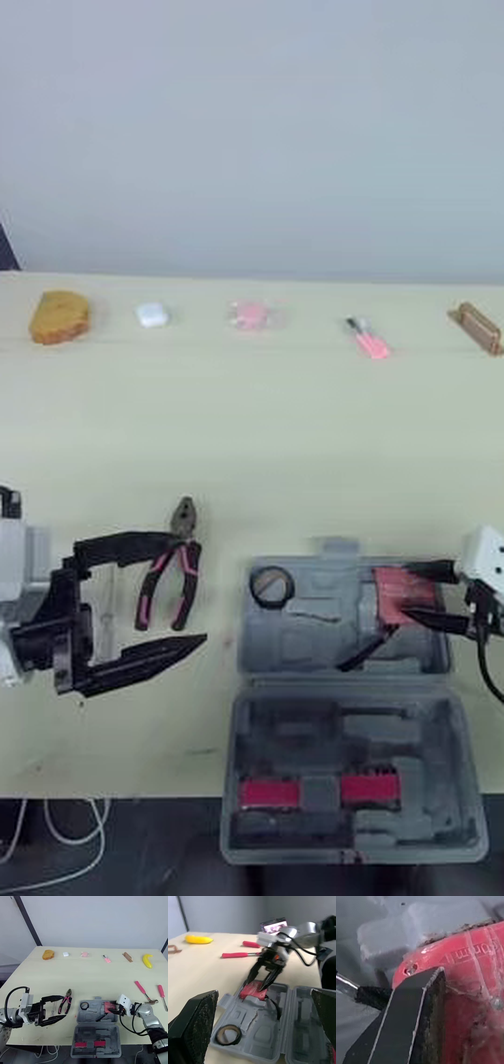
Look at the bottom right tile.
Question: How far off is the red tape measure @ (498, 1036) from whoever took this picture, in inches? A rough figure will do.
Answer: 4 in, roughly.

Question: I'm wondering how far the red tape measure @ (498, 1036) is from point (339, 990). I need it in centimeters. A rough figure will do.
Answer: Just about 5 cm.

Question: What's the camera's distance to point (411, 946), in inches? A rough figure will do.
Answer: About 5 in from the camera.

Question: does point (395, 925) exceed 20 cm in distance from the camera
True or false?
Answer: False

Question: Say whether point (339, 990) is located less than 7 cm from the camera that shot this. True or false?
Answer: False

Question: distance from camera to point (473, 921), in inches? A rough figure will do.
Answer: Somewhere near 5 in.

